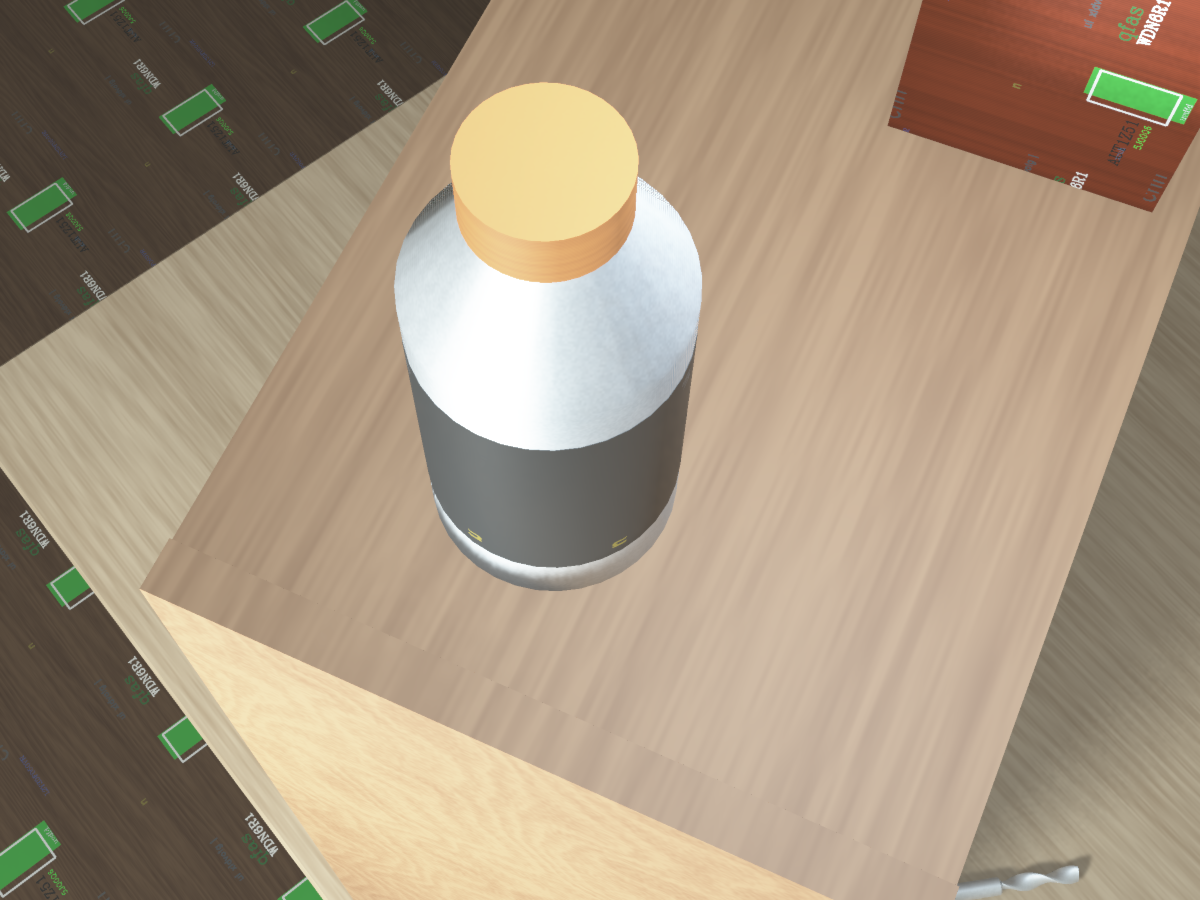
Operator: Tell me if point 888,331 is farther away than the bottle near 550,340. Write 1 for yes and 0 for no.
Robot: 1
Operator: the depth at point 1023,222? A rough figure will do.
Robot: ~42 cm
Operator: how far is it point 656,463 to the bottle near 550,340
A rough figure will do.
Robot: ~6 cm
Operator: I'm trying to tell which is farther from the camera, point 1005,430 or point 996,878.
Robot: point 996,878
Operator: Please compute the straight-line distance between point 902,246 and point 1023,222. A rough figure will do.
Robot: ~3 cm
Operator: Estimate how far from the lens point 656,463 is. A rough figure will do.
Robot: ~34 cm
Operator: In terms of distance from the camera, does point 746,801 exceed point 902,246? Write 1 for yes and 0 for no.
Robot: 0
Operator: Point 888,331 and point 746,801: distance? A rough figure will do.
Robot: ~12 cm
